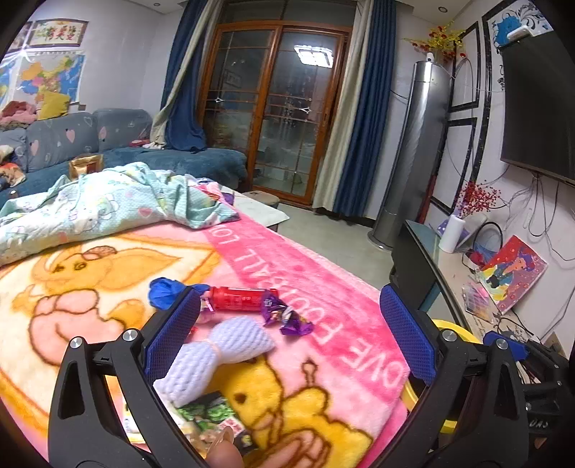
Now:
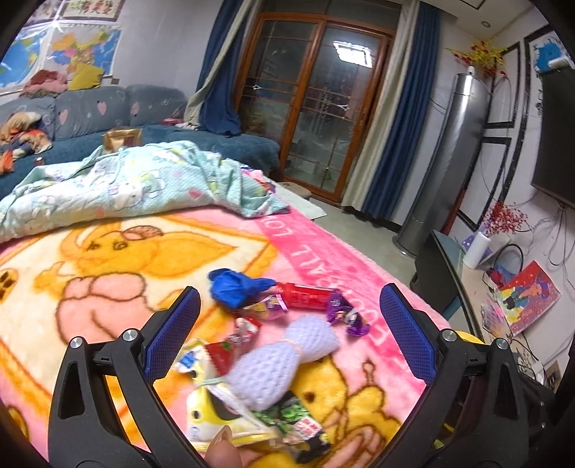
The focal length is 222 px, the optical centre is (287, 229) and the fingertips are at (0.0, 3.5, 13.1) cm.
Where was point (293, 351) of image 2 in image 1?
[209, 351]
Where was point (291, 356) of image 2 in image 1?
[207, 355]
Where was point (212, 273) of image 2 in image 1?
[152, 283]
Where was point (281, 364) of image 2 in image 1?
[194, 362]
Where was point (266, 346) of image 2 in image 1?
[184, 346]
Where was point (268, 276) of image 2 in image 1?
[207, 282]
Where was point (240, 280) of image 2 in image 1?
[171, 286]
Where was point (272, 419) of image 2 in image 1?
[193, 416]
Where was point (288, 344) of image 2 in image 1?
[205, 344]
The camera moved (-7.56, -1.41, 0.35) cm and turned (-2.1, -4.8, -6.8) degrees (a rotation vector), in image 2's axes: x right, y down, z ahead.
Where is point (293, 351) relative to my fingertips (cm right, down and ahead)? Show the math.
In image 1: (209, 351)
Lens distortion: too large to triangulate
Depth by eye ≈ 18.1 cm
Right of the camera ≈ 0.6 cm
Down from the camera ≈ 11.2 cm
Offset = (right, down, depth) − fingertips = (0.6, 11.2, 18.1) − (0.0, 3.5, 13.1) = (0.6, 7.7, 5.0) cm
Between the fingers? no
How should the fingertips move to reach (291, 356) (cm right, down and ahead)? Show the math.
In image 1: (207, 355)
Lens distortion: too large to triangulate
Depth by eye ≈ 17.6 cm
Right of the camera ≈ 0.4 cm
Down from the camera ≈ 11.4 cm
Offset = (right, down, depth) − fingertips = (0.4, 11.4, 17.6) − (0.0, 3.5, 13.1) = (0.4, 7.9, 4.5) cm
Between the fingers? no
